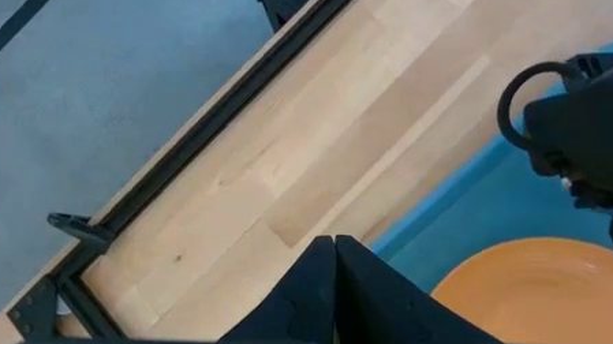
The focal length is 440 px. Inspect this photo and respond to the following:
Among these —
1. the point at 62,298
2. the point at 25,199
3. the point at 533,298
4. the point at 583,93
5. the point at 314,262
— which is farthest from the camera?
the point at 25,199

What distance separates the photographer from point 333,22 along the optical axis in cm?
50.5

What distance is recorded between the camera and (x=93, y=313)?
45.2cm

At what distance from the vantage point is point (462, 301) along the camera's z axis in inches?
15.96

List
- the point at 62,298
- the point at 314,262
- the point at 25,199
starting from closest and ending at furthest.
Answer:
the point at 314,262 < the point at 62,298 < the point at 25,199

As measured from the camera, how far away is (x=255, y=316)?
0.210 ft

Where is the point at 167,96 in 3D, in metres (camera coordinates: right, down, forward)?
(-0.478, -0.259, 1.497)

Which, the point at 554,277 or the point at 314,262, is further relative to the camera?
the point at 554,277

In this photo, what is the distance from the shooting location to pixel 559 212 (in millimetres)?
427

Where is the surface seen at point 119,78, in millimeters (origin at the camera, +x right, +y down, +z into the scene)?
(-664, -332, 1542)

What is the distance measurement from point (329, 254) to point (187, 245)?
0.407 meters

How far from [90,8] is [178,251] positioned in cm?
150.7

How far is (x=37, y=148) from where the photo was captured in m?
1.527

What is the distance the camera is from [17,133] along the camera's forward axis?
1.552 m

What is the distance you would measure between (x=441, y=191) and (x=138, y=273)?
0.328 meters

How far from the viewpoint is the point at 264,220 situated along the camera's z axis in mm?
466

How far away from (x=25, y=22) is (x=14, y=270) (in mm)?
939

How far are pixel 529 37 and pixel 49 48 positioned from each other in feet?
5.519

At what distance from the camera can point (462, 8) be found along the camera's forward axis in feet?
1.601

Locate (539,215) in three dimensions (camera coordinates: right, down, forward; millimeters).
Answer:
(223, 41, 429)

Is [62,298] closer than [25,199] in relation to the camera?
Yes

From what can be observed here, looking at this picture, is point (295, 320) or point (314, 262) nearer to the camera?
point (295, 320)

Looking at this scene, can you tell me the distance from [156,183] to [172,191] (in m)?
0.020
